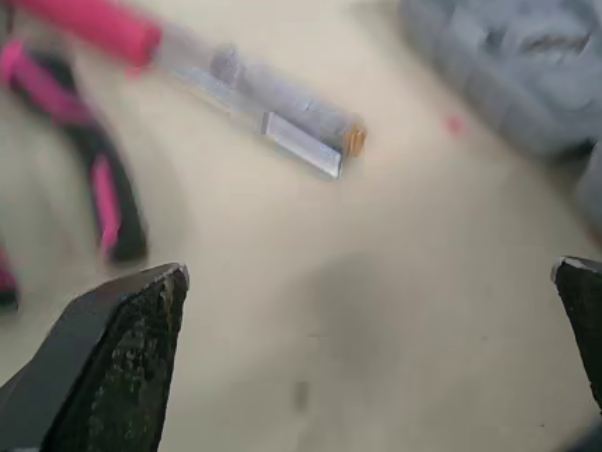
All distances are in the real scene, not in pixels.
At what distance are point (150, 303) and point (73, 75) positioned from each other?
130 millimetres

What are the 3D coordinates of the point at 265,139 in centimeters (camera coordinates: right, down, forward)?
(-1.3, -3.2, 20.3)

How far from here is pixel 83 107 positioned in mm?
177

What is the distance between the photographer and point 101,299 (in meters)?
0.077

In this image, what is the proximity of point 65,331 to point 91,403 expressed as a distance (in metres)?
0.011

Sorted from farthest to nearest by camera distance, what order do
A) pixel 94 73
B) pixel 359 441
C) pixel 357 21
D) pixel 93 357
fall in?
pixel 357 21
pixel 94 73
pixel 359 441
pixel 93 357

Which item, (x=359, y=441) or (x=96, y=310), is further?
(x=359, y=441)

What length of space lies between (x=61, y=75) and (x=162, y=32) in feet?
0.155

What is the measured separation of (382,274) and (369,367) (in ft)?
0.106

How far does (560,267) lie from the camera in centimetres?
10.2

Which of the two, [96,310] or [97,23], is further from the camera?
[97,23]

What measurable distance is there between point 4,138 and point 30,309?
64mm

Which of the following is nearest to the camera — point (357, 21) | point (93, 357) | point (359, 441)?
point (93, 357)

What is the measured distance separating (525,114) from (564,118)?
2.0cm

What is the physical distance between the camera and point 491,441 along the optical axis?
15.4 cm

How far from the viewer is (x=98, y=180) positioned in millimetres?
159

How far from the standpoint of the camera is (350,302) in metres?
0.170

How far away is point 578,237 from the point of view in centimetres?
20.9

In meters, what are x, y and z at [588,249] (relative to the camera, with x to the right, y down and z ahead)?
(0.111, 0.009, 0.207)

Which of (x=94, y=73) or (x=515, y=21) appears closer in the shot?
(x=94, y=73)

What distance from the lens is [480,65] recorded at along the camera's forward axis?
0.759 feet

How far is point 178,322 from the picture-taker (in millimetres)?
101

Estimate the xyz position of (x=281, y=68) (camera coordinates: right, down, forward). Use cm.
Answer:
(-0.8, -6.6, 23.0)
